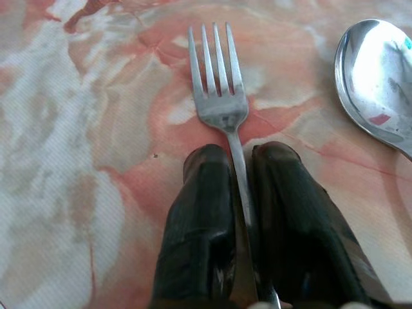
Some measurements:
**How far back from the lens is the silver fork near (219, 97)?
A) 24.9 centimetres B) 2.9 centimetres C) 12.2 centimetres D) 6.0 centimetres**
C

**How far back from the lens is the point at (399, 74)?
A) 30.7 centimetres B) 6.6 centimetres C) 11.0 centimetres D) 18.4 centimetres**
C

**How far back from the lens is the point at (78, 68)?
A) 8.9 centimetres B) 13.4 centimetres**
B

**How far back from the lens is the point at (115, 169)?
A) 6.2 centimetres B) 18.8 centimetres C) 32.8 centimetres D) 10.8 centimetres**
D

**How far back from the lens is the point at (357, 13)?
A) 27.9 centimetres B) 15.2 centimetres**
B

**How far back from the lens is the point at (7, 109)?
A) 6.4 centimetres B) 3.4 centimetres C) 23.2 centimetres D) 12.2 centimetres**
D

